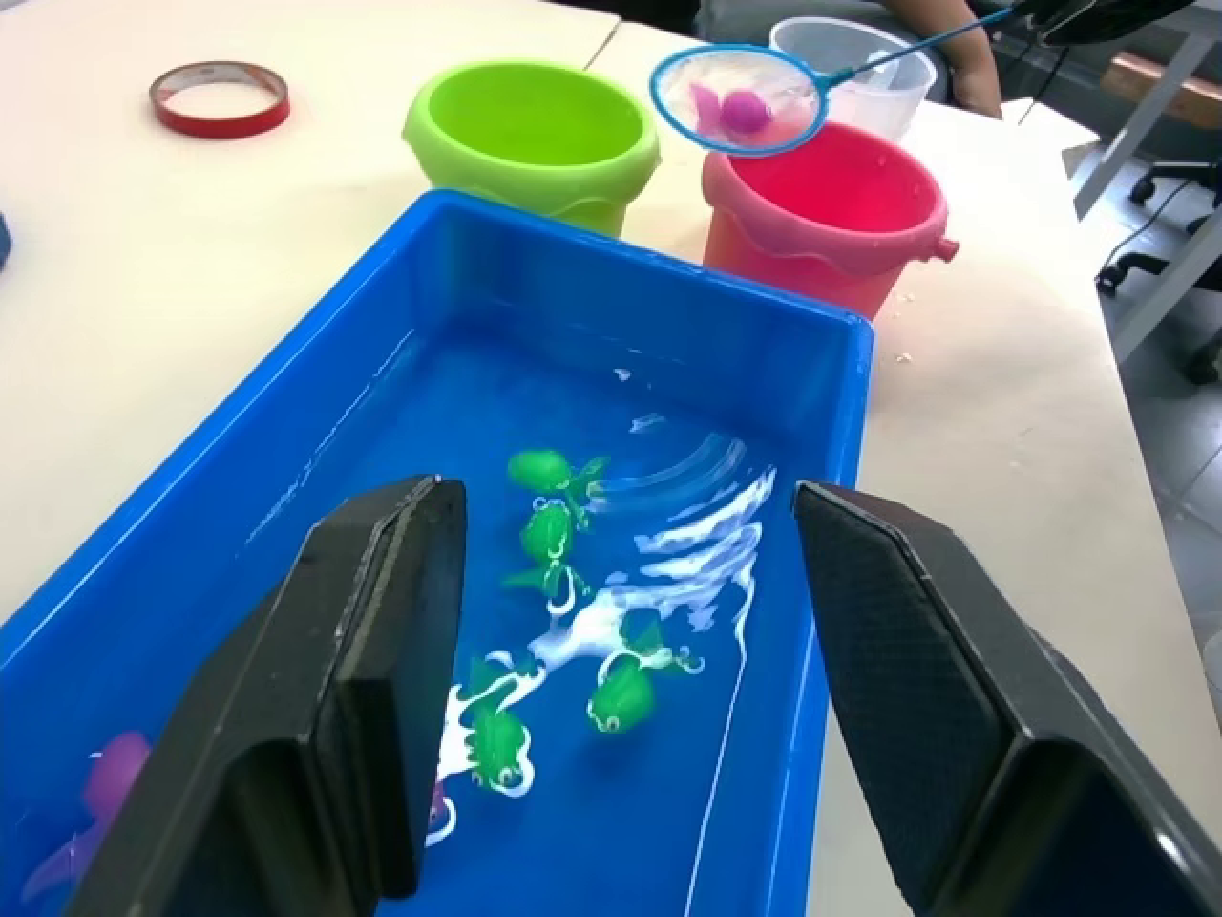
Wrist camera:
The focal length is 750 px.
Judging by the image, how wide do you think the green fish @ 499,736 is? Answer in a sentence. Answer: Side to side, the width of the green fish @ 499,736 is about 1.5 centimetres.
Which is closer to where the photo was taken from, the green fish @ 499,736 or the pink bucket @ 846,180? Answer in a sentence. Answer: In the comparison between the green fish @ 499,736 and the pink bucket @ 846,180, the closer to the camera is the green fish.
